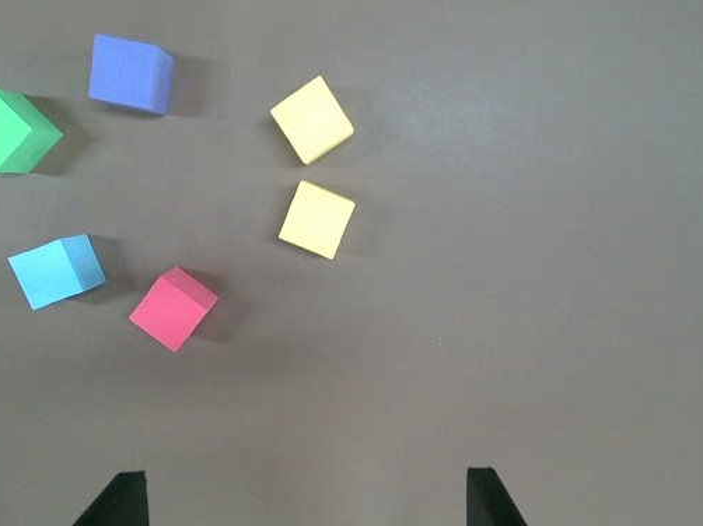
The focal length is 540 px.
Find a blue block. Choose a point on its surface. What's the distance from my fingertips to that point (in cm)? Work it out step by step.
Where the fingertips would meet: pixel (307, 479), depth: about 16.4 cm
Blue block: pixel (130, 70), depth: about 52.5 cm
Ahead = object depth - fingertip depth = 52.5 - 16.4 = 36.1 cm
Right of the fingertips: about -19.7 cm
Down from the fingertips: about -26.6 cm
Distance = sqrt(ahead^2 + right^2 + down^2) = sqrt(36.1^2 + (-19.7)^2 + (-26.6)^2) = 49.0 cm
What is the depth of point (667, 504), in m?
0.680
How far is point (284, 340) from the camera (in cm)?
63.7
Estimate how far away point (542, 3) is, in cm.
57.2
